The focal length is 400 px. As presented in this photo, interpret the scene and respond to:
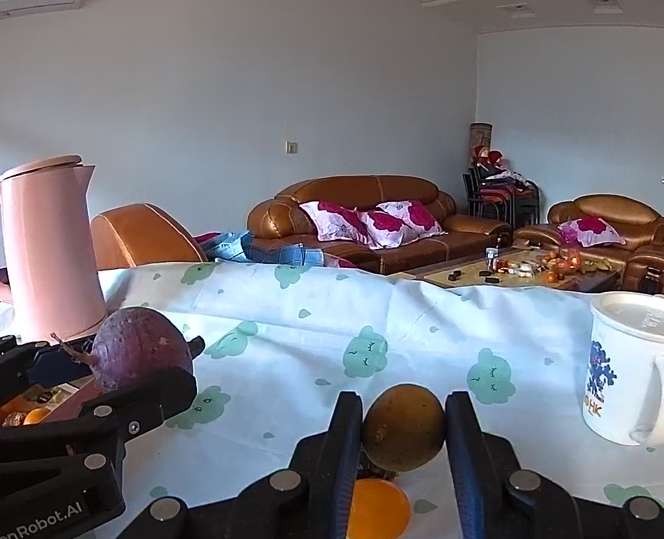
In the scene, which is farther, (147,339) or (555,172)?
(555,172)

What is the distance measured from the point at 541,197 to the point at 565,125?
2.827 feet

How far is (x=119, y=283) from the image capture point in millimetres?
543

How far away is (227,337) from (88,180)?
278mm

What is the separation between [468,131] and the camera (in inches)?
170.83

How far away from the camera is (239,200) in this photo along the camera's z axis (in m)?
2.840

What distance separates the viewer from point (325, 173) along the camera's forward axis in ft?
10.705

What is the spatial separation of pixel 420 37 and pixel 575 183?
2.249 m

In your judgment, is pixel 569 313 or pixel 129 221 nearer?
pixel 569 313

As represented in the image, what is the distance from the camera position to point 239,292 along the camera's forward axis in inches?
18.50

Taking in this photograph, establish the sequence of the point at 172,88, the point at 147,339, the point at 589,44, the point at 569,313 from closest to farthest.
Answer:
the point at 147,339, the point at 569,313, the point at 172,88, the point at 589,44

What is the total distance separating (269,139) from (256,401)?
9.322 feet

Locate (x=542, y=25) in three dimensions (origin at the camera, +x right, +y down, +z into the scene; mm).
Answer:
(2201, -2837, 3445)

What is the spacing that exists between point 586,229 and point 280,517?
350.9cm

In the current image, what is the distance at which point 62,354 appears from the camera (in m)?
0.155

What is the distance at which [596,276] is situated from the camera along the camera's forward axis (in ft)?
5.850

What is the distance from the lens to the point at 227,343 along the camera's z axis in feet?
1.374

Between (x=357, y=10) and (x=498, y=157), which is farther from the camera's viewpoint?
(x=498, y=157)

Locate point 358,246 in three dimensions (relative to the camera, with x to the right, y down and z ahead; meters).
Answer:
(0.158, -0.137, 2.412)

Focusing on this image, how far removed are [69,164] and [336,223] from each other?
218.4 centimetres

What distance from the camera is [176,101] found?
2408mm

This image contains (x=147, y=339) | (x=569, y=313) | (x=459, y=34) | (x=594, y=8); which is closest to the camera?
(x=147, y=339)

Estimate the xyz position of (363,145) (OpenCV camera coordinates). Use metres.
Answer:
(0.256, -1.106, 3.454)
